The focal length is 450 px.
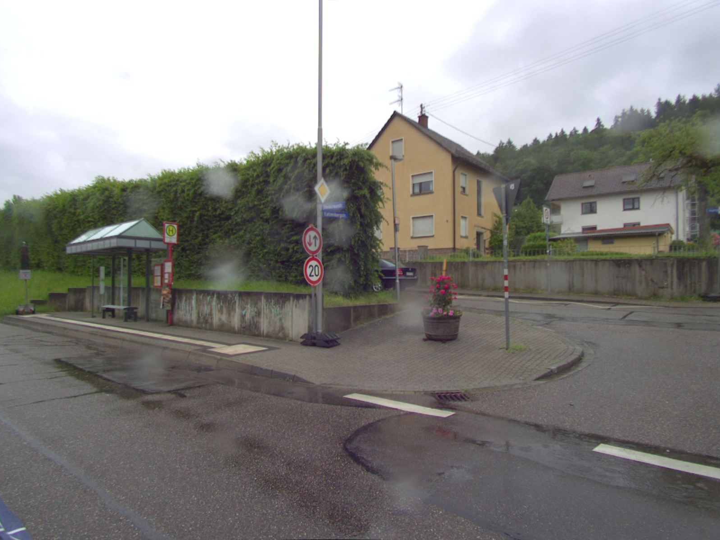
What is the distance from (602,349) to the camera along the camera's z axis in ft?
26.6

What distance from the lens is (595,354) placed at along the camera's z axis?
7.66 meters

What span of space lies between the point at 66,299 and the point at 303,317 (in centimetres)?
1456

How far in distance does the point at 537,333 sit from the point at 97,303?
16.6 m

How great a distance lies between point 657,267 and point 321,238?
11838mm

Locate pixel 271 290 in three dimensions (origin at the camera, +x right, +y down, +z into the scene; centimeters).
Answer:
(-232, 51, 1157)

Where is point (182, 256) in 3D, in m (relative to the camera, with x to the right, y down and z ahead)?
(-7.12, -0.51, 17.62)

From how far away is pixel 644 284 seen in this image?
1537cm

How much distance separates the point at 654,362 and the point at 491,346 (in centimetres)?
244

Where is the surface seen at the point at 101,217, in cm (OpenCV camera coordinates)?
(-1171, -232, 1975)

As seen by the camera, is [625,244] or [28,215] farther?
[625,244]

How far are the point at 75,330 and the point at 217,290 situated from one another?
15.8 ft

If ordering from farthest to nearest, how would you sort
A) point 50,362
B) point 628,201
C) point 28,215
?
1. point 628,201
2. point 28,215
3. point 50,362

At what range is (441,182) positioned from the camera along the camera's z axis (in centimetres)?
2849

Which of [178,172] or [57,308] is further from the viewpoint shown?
[57,308]

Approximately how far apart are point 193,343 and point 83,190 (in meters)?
16.6

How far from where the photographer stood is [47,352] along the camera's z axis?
9253 mm

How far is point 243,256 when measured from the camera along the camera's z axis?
14528 mm

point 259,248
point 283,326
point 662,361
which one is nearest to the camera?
point 662,361

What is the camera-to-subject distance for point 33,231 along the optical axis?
2517cm

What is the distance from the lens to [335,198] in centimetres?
1144

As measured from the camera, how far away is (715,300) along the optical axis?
575 inches

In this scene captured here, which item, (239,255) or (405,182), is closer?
(239,255)
